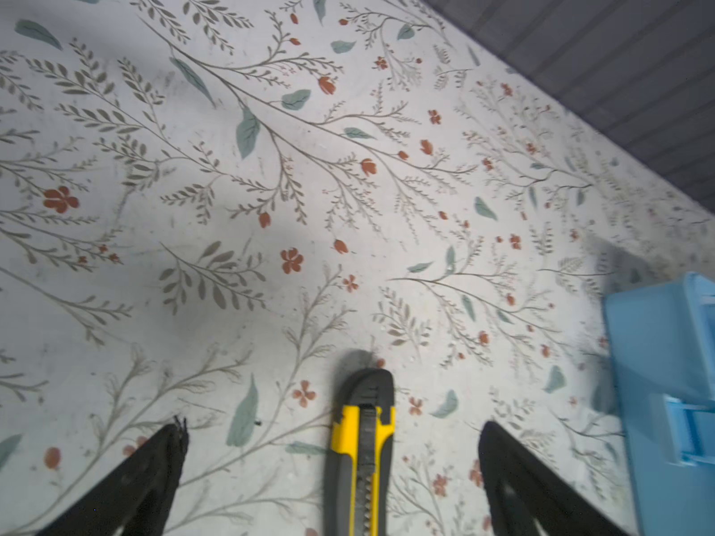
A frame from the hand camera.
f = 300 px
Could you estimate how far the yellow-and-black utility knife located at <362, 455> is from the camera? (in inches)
6.8
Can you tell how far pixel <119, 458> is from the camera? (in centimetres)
13.3
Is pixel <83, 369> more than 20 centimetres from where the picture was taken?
nope
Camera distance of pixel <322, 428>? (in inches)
7.2
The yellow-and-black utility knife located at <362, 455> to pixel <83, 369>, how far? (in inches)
6.0
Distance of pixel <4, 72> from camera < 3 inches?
nope
